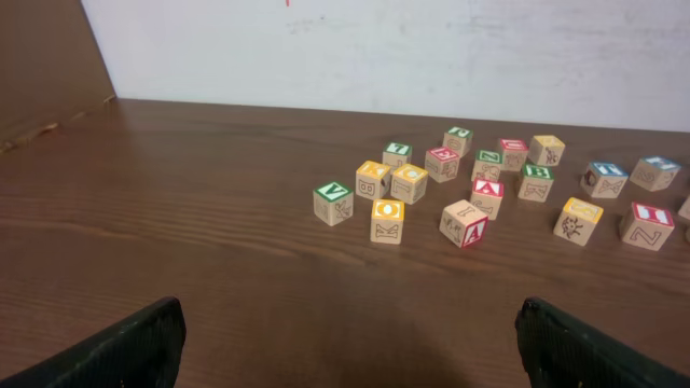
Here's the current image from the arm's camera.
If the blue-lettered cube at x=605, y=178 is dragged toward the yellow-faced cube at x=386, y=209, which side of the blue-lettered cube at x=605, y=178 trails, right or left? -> Right
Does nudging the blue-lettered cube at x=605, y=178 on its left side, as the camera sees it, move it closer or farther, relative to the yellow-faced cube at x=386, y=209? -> Farther
